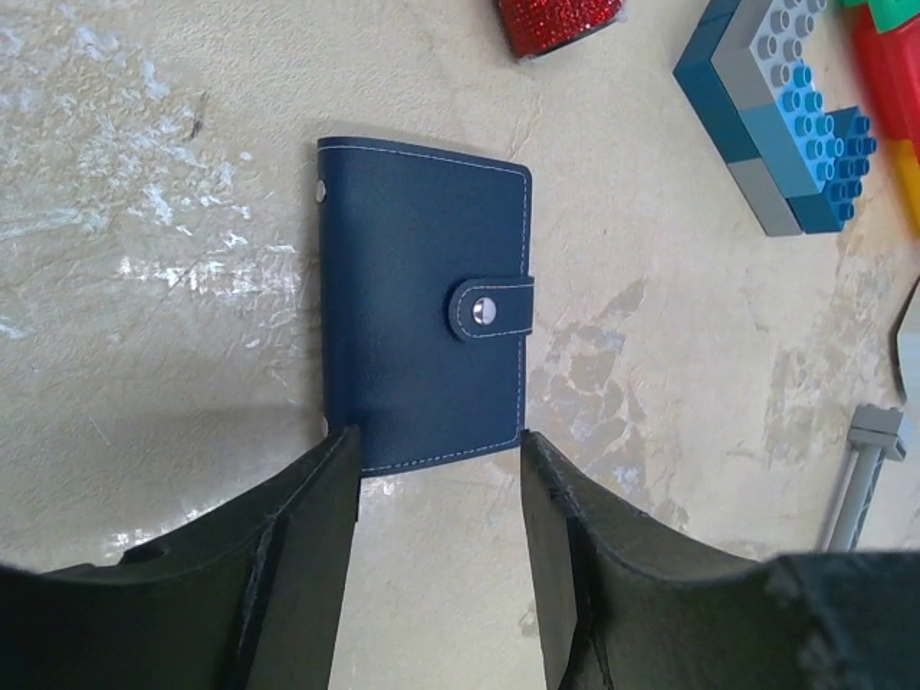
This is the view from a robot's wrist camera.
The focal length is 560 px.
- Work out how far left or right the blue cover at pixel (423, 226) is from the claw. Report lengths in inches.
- 0.2 inches left.
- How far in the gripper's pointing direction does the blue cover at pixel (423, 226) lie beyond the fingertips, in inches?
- ~2.6 inches.
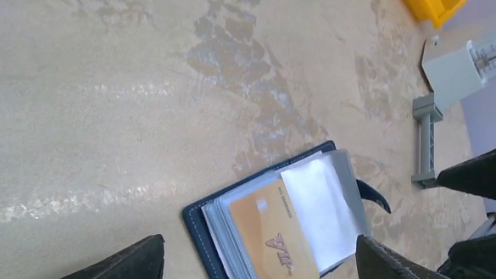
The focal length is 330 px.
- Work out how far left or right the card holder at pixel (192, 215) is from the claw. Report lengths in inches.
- 1.7 inches left.
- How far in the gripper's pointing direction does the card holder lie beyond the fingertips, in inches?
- ~1.8 inches.
